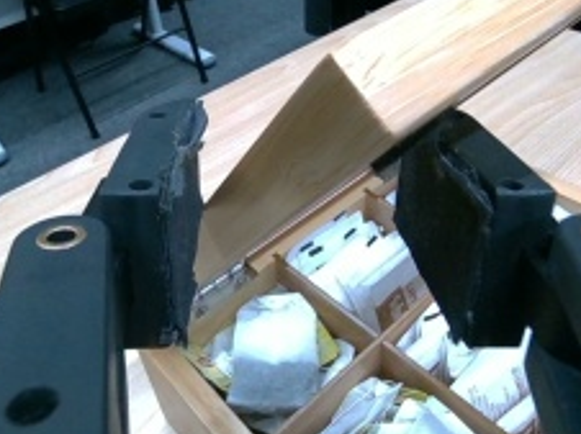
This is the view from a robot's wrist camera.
> I'm curious how wide the tea bag at column 276, row 345 is. (in mm)
38 mm
> depth from camera for the tea bag at column 276, row 345
(in mm)
253 mm
